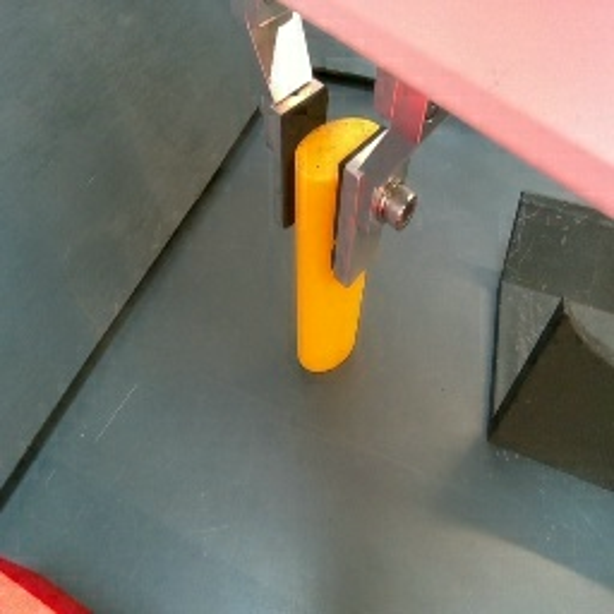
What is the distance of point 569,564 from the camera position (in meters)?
0.155

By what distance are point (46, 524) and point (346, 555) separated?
13.9 centimetres

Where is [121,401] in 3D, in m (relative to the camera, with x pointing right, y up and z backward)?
(-0.097, -0.037, -0.202)

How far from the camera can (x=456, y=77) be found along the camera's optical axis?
6.5 cm

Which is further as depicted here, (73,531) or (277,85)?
(73,531)

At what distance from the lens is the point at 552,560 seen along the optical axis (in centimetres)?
15.6

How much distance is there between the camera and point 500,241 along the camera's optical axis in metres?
0.244

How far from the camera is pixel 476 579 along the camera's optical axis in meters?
0.154

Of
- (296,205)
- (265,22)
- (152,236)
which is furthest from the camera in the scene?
(152,236)

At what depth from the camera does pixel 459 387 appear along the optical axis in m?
0.196

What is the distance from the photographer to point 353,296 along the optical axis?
173mm

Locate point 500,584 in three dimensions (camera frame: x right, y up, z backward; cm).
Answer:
(8.2, -8.5, -15.3)

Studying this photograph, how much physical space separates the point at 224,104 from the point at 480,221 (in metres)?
0.204

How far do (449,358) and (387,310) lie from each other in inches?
1.58

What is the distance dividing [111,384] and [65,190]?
8.7 centimetres

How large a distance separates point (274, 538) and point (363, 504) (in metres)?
0.041

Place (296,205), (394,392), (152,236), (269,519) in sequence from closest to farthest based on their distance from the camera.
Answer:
(296,205)
(269,519)
(394,392)
(152,236)

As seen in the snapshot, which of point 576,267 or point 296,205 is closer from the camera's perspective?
point 296,205

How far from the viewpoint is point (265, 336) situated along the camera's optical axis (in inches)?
8.56

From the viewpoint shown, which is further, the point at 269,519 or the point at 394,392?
the point at 394,392

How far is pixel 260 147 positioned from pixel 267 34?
7.53 inches

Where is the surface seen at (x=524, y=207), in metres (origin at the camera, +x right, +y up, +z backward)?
(0.127, 0.043, -0.211)

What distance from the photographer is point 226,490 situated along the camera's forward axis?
0.177 m
